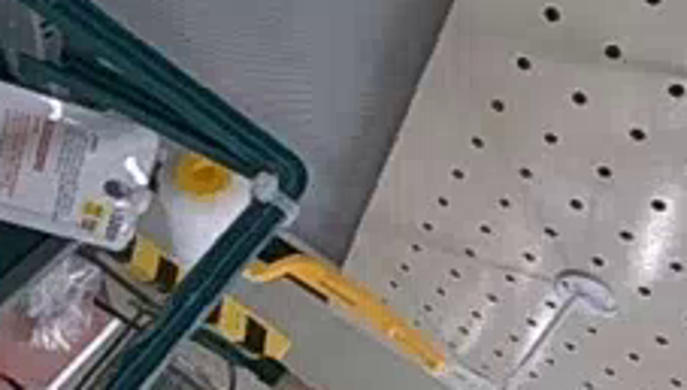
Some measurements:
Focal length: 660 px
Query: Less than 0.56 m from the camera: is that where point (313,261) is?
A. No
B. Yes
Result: B
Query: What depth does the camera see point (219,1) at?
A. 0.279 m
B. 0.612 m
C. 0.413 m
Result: C
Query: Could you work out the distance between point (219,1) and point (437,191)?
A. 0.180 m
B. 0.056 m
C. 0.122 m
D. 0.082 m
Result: A
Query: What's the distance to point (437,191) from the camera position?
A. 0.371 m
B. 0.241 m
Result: A
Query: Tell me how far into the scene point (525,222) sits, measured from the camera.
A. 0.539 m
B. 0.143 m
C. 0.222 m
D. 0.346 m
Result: D
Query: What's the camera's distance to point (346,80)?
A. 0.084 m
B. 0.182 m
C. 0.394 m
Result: C
